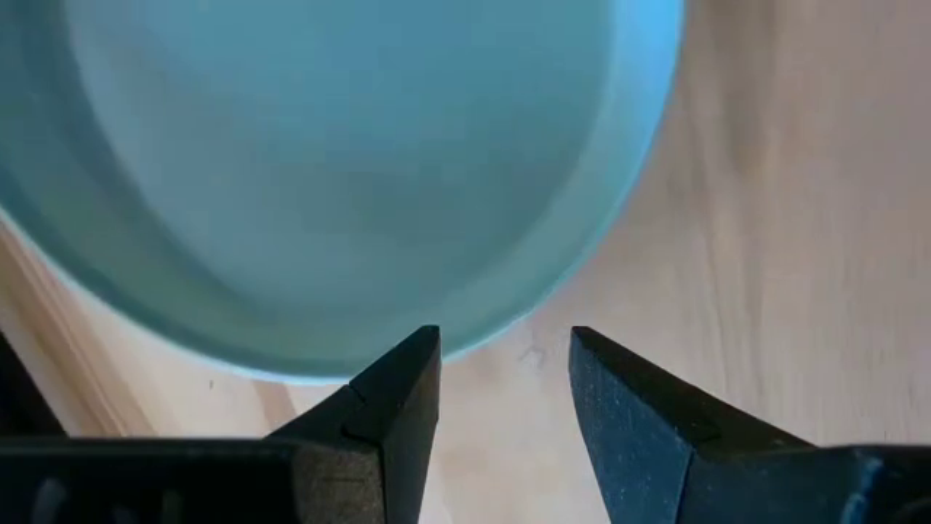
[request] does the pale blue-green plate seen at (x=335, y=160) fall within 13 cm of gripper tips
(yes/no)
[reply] yes
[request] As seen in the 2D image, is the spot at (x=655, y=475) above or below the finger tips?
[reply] below
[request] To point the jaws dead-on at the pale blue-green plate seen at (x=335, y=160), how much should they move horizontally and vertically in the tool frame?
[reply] 4.9 cm to the left / 3.7 cm up
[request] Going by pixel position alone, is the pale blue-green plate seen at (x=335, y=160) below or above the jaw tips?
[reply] above
